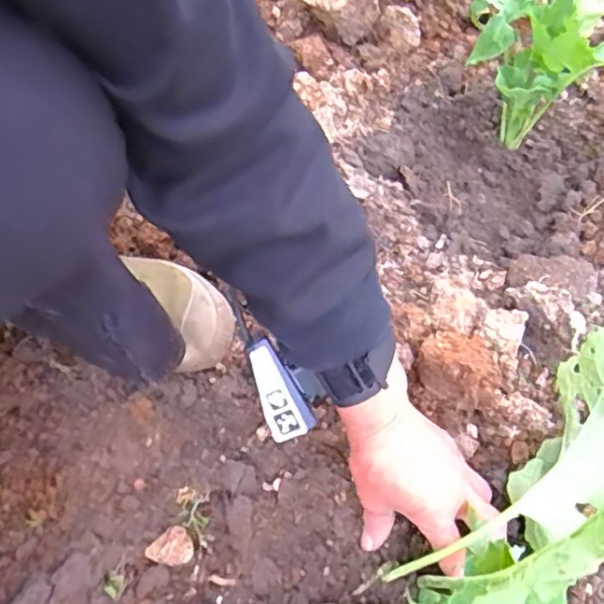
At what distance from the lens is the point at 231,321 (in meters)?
0.520

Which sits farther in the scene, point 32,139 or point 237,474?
point 237,474

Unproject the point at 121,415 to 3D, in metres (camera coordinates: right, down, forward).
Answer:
(-0.149, 0.093, 0.521)

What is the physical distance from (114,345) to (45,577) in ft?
0.620

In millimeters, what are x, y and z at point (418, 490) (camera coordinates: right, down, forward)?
(77, 121, 377)

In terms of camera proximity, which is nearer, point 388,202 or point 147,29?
point 147,29

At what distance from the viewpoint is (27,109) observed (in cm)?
18.5

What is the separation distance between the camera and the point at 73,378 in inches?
20.82

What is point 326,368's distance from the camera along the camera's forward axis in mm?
349

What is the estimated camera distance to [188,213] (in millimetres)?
289

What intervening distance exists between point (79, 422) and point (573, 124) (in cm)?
57.3

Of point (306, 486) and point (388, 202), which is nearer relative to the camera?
point (306, 486)

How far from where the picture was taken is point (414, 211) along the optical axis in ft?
1.908

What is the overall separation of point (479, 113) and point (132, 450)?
0.491m

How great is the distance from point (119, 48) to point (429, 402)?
1.098 feet

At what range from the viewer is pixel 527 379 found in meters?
0.465

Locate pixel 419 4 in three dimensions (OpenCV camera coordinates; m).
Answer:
(0.145, -0.371, 0.656)

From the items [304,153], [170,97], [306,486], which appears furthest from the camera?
[306,486]

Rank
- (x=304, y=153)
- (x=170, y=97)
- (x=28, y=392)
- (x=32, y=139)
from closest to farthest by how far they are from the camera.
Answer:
1. (x=32, y=139)
2. (x=170, y=97)
3. (x=304, y=153)
4. (x=28, y=392)

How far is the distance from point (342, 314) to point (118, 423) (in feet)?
0.912

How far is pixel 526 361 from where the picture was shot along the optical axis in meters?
0.468

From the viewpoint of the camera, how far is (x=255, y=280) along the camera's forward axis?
0.317 meters

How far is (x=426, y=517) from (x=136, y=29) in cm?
32.8
